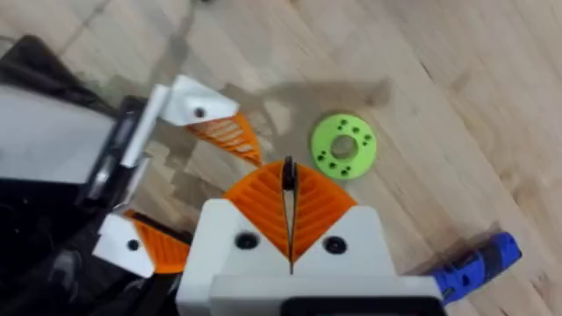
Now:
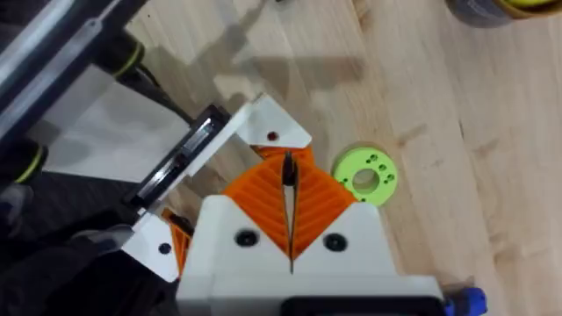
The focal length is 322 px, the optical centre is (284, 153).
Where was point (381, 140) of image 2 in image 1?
[347, 103]
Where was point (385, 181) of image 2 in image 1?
[364, 142]
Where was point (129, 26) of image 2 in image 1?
[84, 65]
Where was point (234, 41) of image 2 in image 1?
[179, 50]
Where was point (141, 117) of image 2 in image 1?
[53, 116]
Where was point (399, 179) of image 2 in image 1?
[379, 137]
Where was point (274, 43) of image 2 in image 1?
[215, 41]
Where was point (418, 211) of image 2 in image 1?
[411, 166]
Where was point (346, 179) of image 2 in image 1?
[324, 151]
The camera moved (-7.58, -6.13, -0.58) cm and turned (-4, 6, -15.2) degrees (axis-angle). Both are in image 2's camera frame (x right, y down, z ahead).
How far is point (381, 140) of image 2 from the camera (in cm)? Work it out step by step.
Match in image 1: (347, 103)
Lens distortion: small
Corrected for the turn = (347, 103) rotated by (4, -6, 15.2) degrees = (327, 95)
Shift in x = 327 − 381 = -54 px
Pixels from centre = 327 − 284 = 43 px
Depth = (focal length × move right − pixels from centre × move ahead) / shift = (322 × (-7.58) − 43 × (-0.58)) / (-54) = (-2440.76 − (-24.94)) / (-54) = -2415.82 / (-54) = 44.7 cm
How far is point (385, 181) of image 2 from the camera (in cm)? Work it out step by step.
Match in image 1: (364, 142)
Lens distortion: small
Corrected for the turn = (364, 142) rotated by (4, -6, 15.2) degrees = (333, 137)
Shift in x = 333 − 385 = -52 px
Pixels from centre = 333 − 284 = 49 px
Depth = (focal length × move right − pixels from centre × move ahead) / shift = (322 × (-7.58) − 49 × (-0.58)) / (-52) = (-2440.76 − (-28.42)) / (-52) = -2412.34 / (-52) = 46.4 cm
